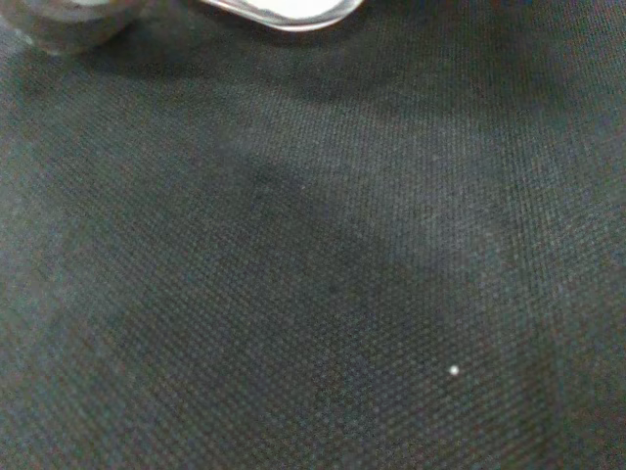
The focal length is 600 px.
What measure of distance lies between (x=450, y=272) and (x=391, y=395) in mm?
18

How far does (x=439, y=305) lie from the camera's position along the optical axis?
7.2 cm

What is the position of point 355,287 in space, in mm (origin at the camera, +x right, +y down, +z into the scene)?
(5, 6, 74)

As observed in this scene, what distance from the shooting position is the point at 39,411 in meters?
0.07

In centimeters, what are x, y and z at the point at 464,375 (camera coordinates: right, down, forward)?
(1.6, 1.5, 6.6)

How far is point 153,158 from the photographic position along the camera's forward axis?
0.09 metres

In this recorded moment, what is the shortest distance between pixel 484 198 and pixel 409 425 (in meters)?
0.04

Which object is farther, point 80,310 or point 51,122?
point 51,122

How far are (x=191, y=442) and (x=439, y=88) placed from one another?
69 millimetres

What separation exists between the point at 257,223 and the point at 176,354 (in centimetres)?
2.2

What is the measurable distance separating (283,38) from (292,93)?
0.02m

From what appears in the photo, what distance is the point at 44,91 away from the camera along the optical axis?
0.11 meters

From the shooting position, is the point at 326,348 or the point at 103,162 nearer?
the point at 326,348

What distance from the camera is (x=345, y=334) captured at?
0.229 feet

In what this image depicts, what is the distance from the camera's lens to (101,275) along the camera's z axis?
77 mm

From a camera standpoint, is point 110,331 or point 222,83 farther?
point 222,83

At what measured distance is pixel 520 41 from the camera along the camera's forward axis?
4.30 inches

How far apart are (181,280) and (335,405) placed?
0.03m

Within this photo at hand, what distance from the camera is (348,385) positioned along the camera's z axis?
66mm

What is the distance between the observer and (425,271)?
7.5 centimetres

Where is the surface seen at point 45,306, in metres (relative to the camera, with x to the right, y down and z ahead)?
(-0.033, 0.009, 0.074)
